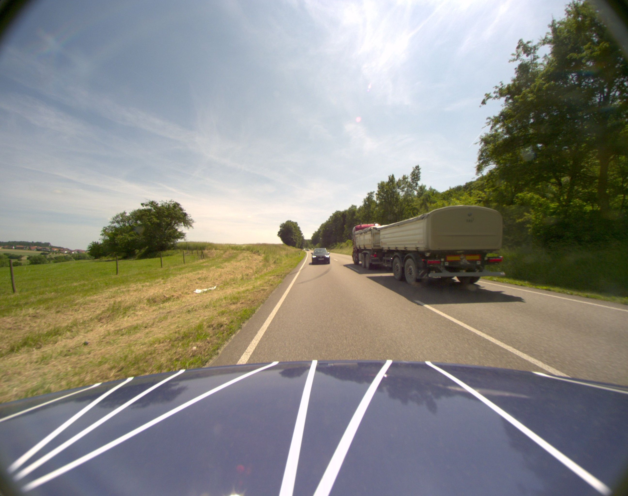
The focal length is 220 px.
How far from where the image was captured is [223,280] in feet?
45.4

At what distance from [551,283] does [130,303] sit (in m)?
17.0

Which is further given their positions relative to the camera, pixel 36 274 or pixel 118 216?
pixel 118 216

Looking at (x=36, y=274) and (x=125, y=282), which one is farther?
(x=36, y=274)

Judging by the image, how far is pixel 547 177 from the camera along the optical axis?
10929 mm

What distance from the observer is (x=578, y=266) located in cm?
909

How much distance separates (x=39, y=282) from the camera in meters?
14.2

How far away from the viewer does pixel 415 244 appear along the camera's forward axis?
7.68 metres

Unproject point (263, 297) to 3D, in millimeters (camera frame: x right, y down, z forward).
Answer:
(-1756, 1616, 7560)

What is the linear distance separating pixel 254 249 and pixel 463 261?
28.9 metres

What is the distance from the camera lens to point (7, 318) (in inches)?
266

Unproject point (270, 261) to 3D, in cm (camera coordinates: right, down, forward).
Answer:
(-536, 130, 2641)

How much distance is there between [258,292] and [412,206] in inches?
1905

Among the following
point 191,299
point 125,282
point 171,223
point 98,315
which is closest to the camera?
point 98,315

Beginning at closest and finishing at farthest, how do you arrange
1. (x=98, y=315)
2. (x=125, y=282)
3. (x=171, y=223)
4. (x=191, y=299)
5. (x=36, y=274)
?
(x=98, y=315)
(x=191, y=299)
(x=125, y=282)
(x=36, y=274)
(x=171, y=223)

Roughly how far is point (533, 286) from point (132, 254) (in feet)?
239

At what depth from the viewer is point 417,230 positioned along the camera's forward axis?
7416mm

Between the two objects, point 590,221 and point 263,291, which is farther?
point 263,291

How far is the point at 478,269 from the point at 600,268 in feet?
25.0

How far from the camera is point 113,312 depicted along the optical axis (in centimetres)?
671

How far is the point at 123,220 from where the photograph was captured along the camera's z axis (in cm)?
4766

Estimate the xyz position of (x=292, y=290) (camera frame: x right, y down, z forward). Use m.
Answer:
(-0.91, 1.61, 8.89)

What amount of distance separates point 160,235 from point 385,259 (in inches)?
1623
